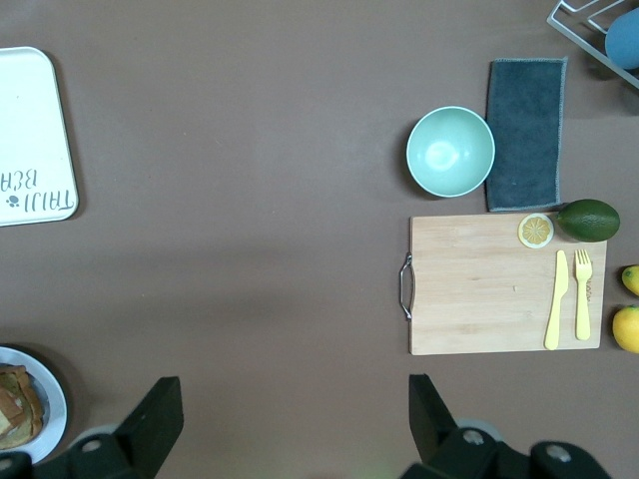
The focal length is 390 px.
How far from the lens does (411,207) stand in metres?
0.634

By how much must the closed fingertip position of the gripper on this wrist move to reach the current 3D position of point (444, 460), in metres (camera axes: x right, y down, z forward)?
(0.041, -0.006, -0.070)

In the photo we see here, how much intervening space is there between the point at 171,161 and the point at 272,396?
433 millimetres

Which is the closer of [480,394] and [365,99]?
[365,99]

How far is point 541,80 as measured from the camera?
606 millimetres

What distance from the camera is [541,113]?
61.4 centimetres

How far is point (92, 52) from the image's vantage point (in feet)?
1.947

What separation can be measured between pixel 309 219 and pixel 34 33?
509 mm

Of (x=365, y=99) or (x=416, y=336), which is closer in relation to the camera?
(x=365, y=99)

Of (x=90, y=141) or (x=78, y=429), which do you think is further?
(x=78, y=429)

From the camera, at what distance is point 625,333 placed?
2.068 feet

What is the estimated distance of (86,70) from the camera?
0.597m

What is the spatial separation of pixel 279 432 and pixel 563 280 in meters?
0.556

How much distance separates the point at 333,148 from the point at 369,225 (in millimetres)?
137

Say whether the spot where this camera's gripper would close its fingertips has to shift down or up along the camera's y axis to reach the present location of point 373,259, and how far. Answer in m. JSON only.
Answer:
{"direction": "up", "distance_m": 0.028}

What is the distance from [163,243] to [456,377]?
55.1cm

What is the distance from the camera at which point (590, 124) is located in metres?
0.619

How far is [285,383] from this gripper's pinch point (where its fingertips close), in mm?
544

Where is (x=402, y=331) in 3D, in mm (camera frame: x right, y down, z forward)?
(139, 155, 660)

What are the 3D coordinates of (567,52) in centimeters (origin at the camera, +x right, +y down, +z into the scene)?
(38.8, -29.8, 60.3)

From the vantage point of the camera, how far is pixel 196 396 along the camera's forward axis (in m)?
0.672

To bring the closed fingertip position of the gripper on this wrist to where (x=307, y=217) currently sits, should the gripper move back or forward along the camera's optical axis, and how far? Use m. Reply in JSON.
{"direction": "forward", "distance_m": 0.469}

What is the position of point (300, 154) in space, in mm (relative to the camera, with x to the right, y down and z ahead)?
(-35, -139, 619)

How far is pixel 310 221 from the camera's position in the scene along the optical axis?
0.634 m

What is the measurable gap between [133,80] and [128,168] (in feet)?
0.448
